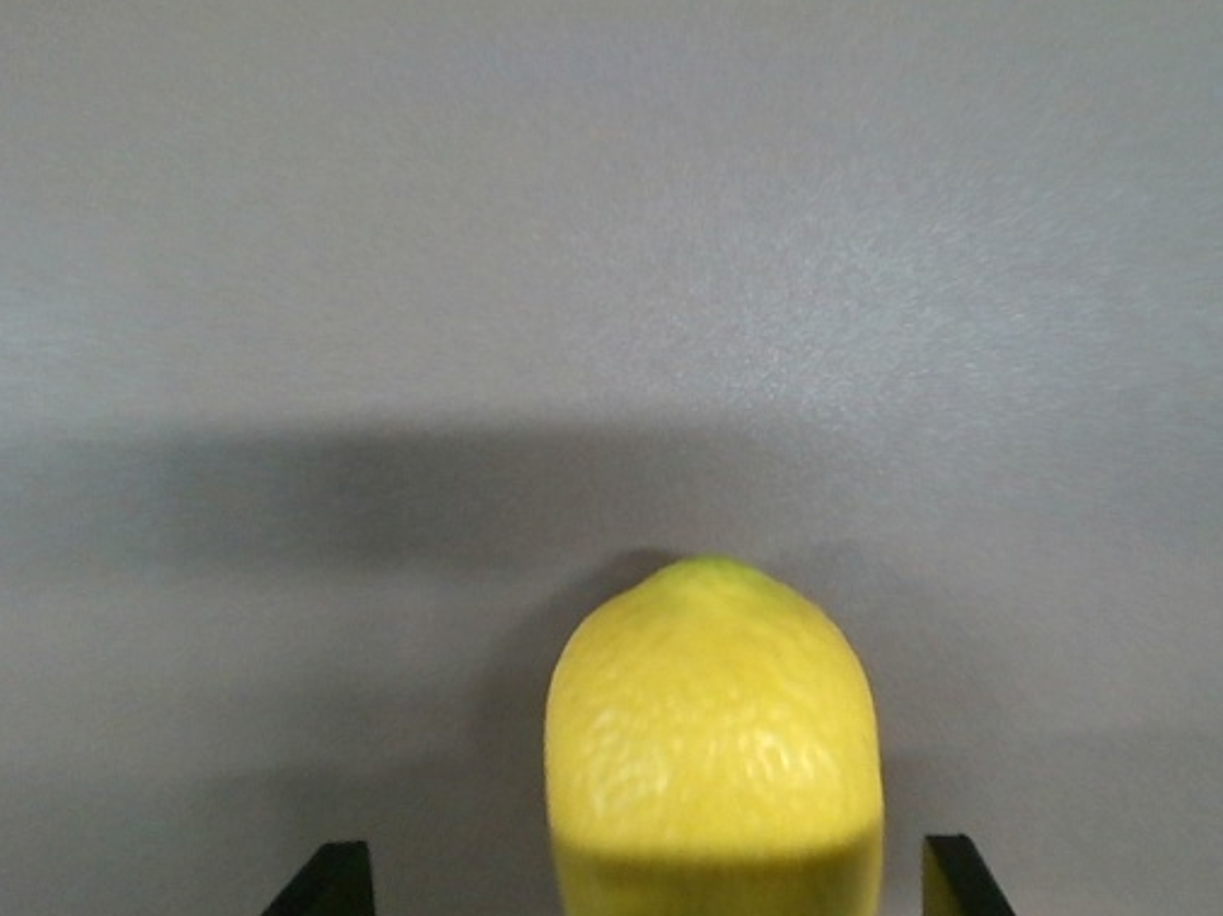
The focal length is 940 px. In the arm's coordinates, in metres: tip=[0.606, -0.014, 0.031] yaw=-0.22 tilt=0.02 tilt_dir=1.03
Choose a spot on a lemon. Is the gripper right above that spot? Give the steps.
Lemon: pixel (714, 774)
Going straight down, the gripper lands at: (650, 851)
Gap right in the picture: about 0.011 m
Gap up in the picture: about 0.023 m
Picture right, in the arm's axes = (cos(yaw), sin(yaw)) = (cos(-0.22), sin(-0.22)) = (0.976, -0.218)
Picture up, in the arm's axes = (-sin(yaw), cos(yaw)) = (0.218, 0.976)
Move = gap right * picture right + gap up * picture up = 0.011 * (0.976, -0.218) + 0.023 * (0.218, 0.976) = (0.016, 0.020) m
New position = tip + move = (0.606, -0.014) + (0.016, 0.020) = (0.622, 0.006) m
Distance to move = sqrt(0.016^2 + 0.020^2) = 0.026 m
Lined up (within 0.02 m)? 0.026 >= 0.02, so no
